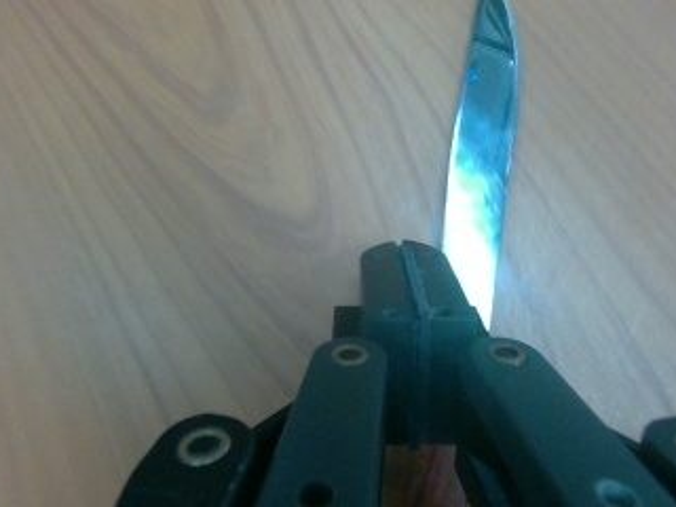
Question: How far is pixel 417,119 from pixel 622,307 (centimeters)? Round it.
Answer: 7 cm

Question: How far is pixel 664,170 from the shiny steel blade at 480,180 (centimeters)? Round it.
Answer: 5 cm

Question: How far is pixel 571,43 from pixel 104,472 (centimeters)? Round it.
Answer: 17 cm

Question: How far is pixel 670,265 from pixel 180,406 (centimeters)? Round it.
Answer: 13 cm

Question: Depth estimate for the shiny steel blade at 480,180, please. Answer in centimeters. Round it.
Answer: 12 cm

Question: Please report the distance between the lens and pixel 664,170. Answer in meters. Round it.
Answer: 0.11 m

